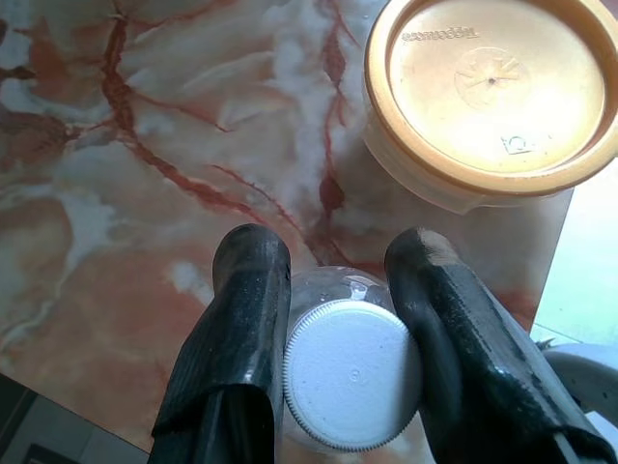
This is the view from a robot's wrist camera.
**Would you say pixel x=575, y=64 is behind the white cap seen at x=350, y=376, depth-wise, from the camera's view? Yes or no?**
yes

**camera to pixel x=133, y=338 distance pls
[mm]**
That's 214 mm.

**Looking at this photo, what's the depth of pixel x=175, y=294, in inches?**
Maybe 8.6 in.

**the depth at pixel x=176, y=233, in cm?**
22.7 cm or so.

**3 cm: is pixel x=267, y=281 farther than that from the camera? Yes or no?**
yes

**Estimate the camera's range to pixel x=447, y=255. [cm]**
That's 8.3 cm.

